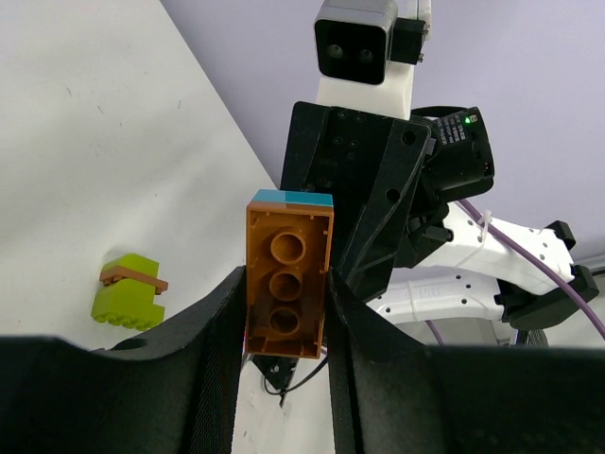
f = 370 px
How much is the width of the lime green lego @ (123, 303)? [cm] 4.7
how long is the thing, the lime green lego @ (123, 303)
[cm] 6.9
